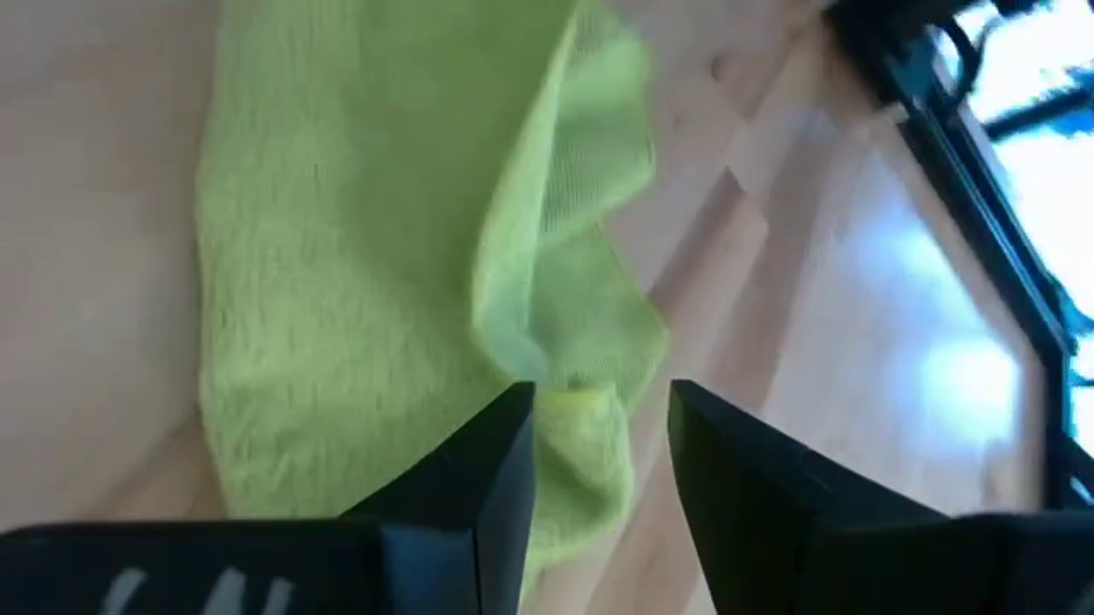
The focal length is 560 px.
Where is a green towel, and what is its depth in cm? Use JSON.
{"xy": [428, 139], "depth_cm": 19.2}
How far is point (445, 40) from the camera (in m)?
0.201
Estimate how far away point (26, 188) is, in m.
0.129
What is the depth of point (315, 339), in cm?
15.7
